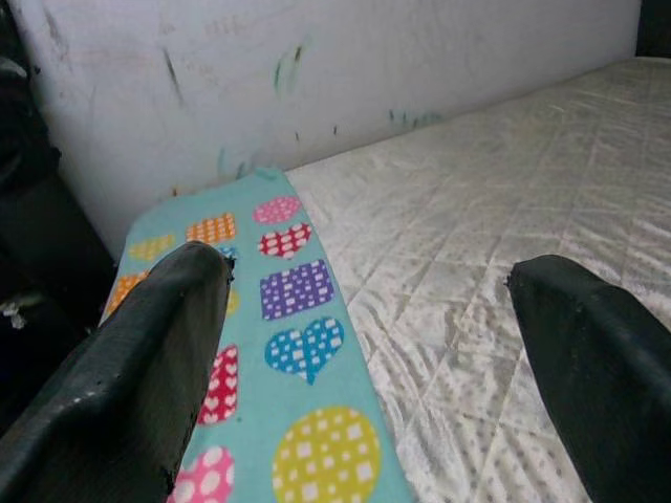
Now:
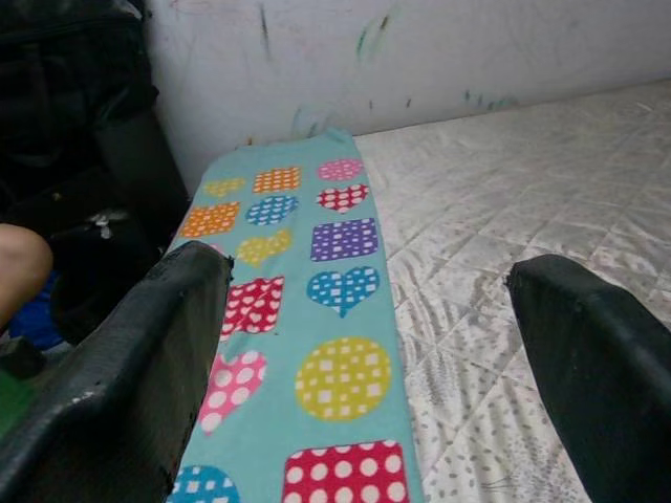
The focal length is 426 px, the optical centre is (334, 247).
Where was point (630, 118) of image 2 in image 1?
[548, 120]
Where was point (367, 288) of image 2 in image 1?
[332, 344]
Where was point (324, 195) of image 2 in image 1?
[265, 241]
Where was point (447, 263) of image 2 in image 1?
[411, 299]
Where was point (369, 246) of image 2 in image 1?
[324, 293]
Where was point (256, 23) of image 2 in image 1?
[161, 68]
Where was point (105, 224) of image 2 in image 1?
[15, 313]
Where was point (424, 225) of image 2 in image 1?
[377, 260]
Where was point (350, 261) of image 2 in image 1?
[307, 314]
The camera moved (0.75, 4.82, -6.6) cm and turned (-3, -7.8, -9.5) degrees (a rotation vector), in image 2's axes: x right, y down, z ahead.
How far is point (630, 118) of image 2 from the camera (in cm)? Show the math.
In image 1: (548, 120)
Lens distortion: small
Without the rotation = (548, 120) rotated by (3, 7.8, 9.5) degrees = (653, 129)
Parallax in x = 653 - 630 = 23 px
Pixels from centre = 653 - 334 = 319 px
Depth = (focal length × move right - pixels from centre × move ahead) / parallax = (426 × 0.75 - 319 × (-6.6)) / 23 = (319.5 - (-2105.4)) / 23 = 2424.9 / 23 = 105.4 cm
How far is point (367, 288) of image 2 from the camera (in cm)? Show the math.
In image 1: (332, 344)
Lens distortion: small
Without the rotation = (332, 344) rotated by (3, 7.8, 9.5) degrees = (376, 325)
Parallax in y = 325 - 288 = 37 px
Pixels from centre = 325 - 247 = 78 px
Depth = (focal length × move down - pixels from centre × move ahead) / parallax = (426 × 4.82 - 78 × (-6.6)) / 37 = (2053.32 - (-514.8)) / 37 = 2568.12 / 37 = 69.4 cm
